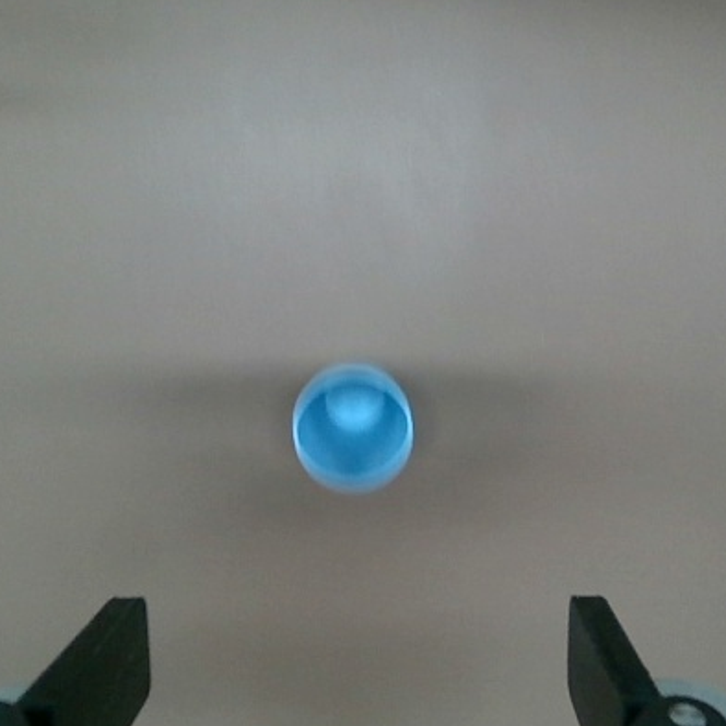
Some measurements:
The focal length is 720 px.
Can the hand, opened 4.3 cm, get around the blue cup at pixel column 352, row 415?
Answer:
no
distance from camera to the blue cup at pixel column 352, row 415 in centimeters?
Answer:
54.7
